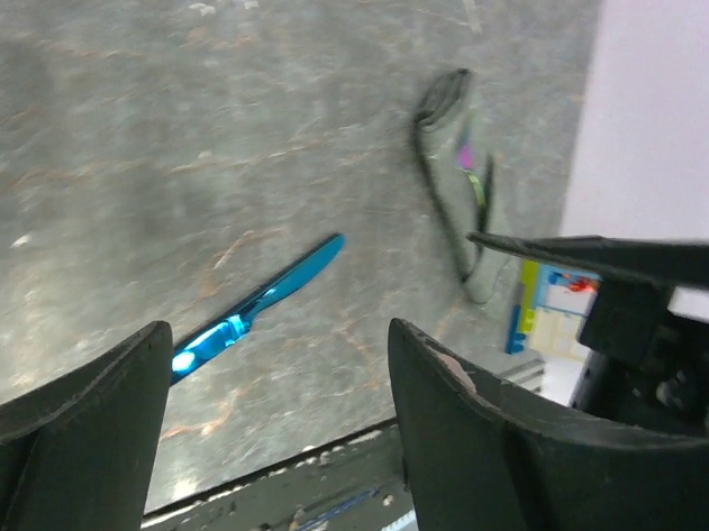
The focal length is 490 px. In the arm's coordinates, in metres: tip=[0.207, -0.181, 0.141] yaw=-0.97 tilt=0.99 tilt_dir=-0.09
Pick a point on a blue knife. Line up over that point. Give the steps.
Blue knife: pixel (218, 336)
Where the gripper would land: (97, 276)
Gap right in the picture ≈ 0.070 m
Gap up in the picture ≈ -0.046 m
Picture right, in the arm's axes = (cos(yaw), sin(yaw)) = (cos(-0.97), sin(-0.97)) = (0.565, -0.825)
Picture up, in the arm's axes = (-sin(yaw), cos(yaw)) = (0.825, 0.565)
Move = gap right × picture right + gap up × picture up = 0.070 × (0.565, -0.825) + (-0.046) × (0.825, 0.565) = (0.002, -0.084) m
Target = tip + move = (0.207, -0.181) + (0.002, -0.084) = (0.209, -0.265) m
Distance to move = √(0.002² + (-0.084)²) = 0.084 m
Lined up before the move (within 0.02 m)? 0.084 ≥ 0.02, so no
